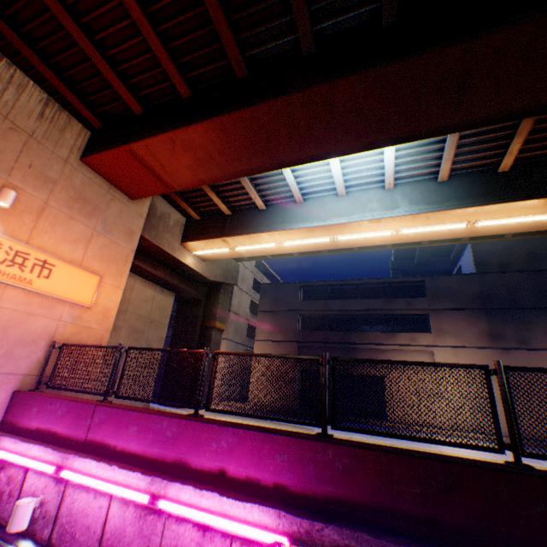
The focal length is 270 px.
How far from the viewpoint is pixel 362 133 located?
6895 mm

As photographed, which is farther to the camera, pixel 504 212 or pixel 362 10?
pixel 504 212

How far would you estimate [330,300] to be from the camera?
26.2 meters

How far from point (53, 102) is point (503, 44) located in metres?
11.1

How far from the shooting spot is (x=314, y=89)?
5.98 meters

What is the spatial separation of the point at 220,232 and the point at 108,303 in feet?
18.2

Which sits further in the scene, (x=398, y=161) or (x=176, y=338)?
(x=176, y=338)

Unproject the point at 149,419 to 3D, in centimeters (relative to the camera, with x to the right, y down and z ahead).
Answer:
(-234, 276, 517)

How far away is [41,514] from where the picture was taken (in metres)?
5.17

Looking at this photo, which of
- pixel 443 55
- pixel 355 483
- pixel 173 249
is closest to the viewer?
pixel 355 483

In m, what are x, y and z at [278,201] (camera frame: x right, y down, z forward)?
(0.21, -3.22, 12.19)

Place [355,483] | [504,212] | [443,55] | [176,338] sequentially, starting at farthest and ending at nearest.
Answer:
1. [176,338]
2. [504,212]
3. [443,55]
4. [355,483]

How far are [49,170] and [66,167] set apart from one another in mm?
515

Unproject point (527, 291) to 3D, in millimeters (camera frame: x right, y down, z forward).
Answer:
(19436, 1405, 20906)

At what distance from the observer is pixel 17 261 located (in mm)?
6945

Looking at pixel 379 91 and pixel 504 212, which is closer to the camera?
pixel 379 91

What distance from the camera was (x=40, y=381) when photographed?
7.19 meters

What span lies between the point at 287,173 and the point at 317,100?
4.00 m

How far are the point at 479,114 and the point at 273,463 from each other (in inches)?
324

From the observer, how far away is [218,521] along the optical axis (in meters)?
3.81

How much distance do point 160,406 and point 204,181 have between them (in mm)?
12206

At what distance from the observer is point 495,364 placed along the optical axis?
13.0 ft

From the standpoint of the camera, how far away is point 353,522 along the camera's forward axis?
11.6 ft
